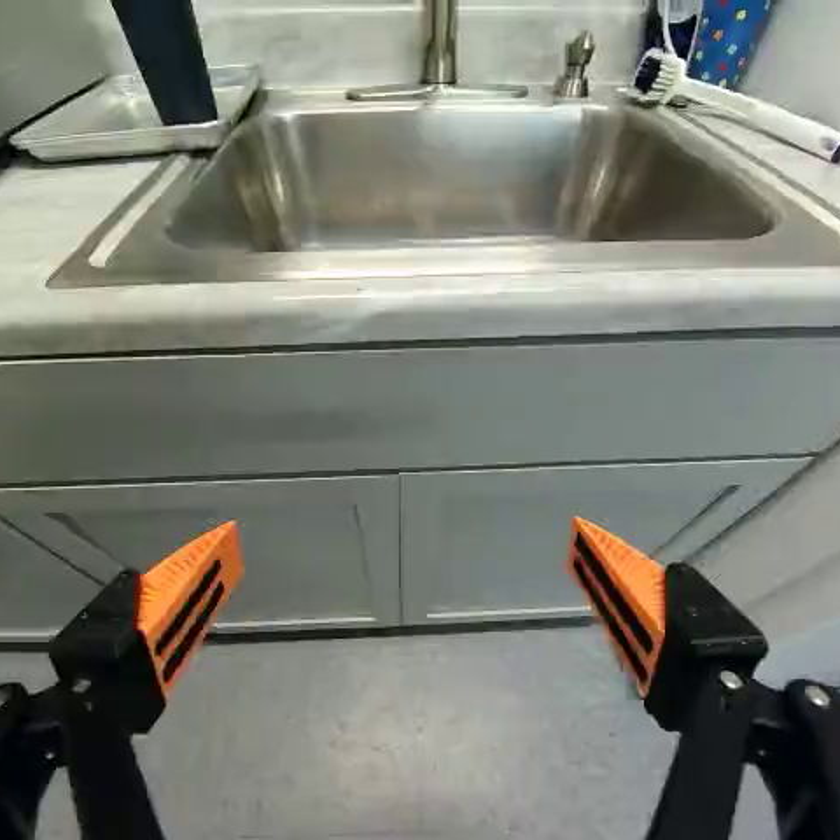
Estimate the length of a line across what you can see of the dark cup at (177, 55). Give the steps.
True span ≈ 7.2 cm
Endpoints: (139, 67), (201, 49)
Span in pixels = √((201 − 139)² + (67 − 49)²) = 65 px
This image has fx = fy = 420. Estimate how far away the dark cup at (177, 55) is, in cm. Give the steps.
Depth = focal length × true span / span in pixels = 420 × 7.2 / 65 = 46.5 cm
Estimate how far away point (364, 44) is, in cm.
62.2
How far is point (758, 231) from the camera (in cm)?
36.8
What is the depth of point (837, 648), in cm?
55.7
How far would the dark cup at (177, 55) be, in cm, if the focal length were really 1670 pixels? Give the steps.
Depth = focal length × true span / span in pixels = 1670 × 7.2 / 65 = 185.0 cm
